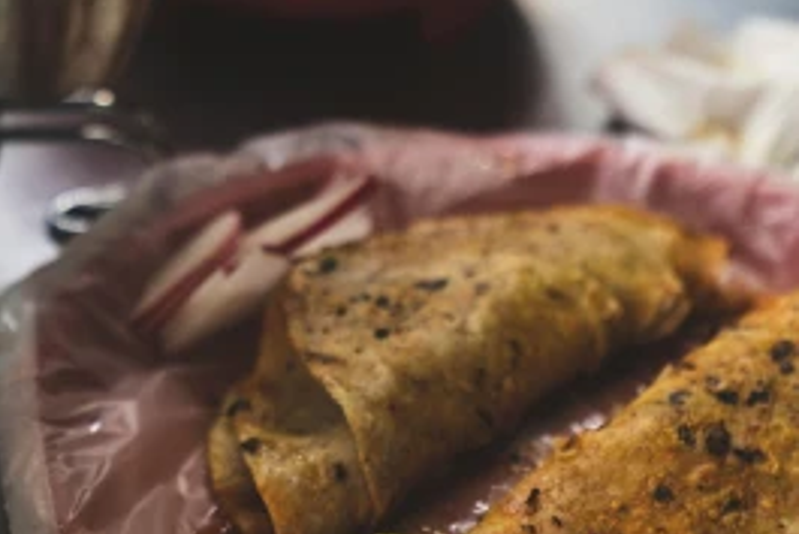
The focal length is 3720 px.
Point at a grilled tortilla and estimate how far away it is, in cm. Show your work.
Location: (435, 357)
Opposite edges: (218, 478), (676, 224)
Apparent span = √((676 − 218)² + (478 − 224)²) = 524 px
Actual span ≈ 11.1 cm
Depth = focal length × actual span / apparent span = 3720 × 11.1 / 524 = 78.8 cm
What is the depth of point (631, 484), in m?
0.746
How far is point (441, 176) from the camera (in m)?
0.856
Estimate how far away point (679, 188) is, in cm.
85.7
